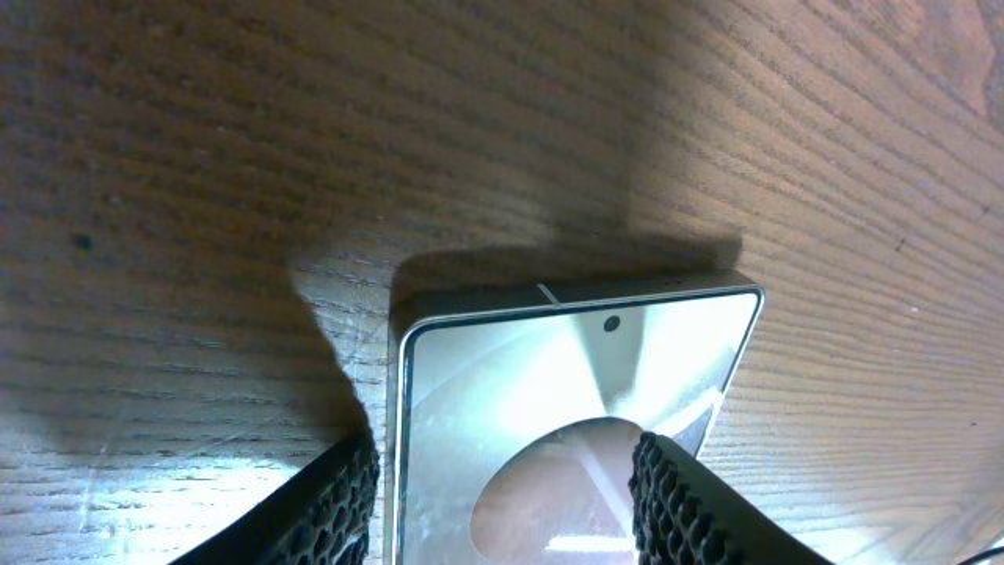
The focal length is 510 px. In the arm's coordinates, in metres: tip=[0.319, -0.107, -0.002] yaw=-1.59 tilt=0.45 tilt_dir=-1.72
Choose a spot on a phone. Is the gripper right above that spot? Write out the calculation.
Phone: pixel (545, 369)
Going straight down, the gripper lands at: (497, 456)
Offset right in the image ~ 0.009 m
Offset up in the image ~ 0.018 m
Image right, in the arm's axes = (cos(yaw), sin(yaw)) = (cos(-1.59), sin(-1.59)) = (-0.019, -1.000)
Image up, in the arm's axes = (-sin(yaw), cos(yaw)) = (1.000, -0.019)
Move = offset right * image right + offset up * image up = 0.009 * (-0.019, -1.000) + 0.018 * (1.000, -0.019) = (0.018, -0.009) m
New position = tip + move = (0.319, -0.107) + (0.018, -0.009) = (0.337, -0.116) m
Length of the move = sqrt(0.018**2 + (-0.009)**2) = 0.02012 m
Lined up (within 0.02 m)? 0.02012 >= 0.02, so no
